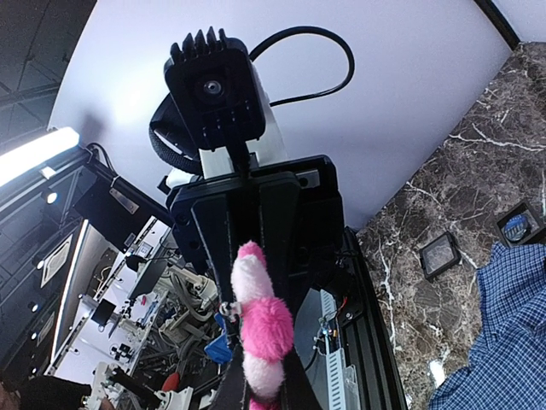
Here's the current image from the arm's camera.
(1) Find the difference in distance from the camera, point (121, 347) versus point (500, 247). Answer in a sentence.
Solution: The depth of point (121, 347) exceeds that of point (500, 247) by 2.704 m.
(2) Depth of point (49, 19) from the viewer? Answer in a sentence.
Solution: Point (49, 19) sits 1.724 m from the camera.
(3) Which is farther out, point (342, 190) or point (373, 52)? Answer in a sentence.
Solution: Of point (342, 190) and point (373, 52), the more remote from the camera is point (342, 190).
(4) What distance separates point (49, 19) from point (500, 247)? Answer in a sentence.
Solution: Going straight from point (49, 19) to point (500, 247) covers 3.154 m.
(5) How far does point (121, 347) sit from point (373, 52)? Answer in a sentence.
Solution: From point (373, 52) to point (121, 347) it is 3.791 m.
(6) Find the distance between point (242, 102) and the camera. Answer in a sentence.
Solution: Judging by eye, point (242, 102) is 0.122 m from the camera.
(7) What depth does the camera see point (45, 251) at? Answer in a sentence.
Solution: Measured from the camera, point (45, 251) is 3.738 m away.
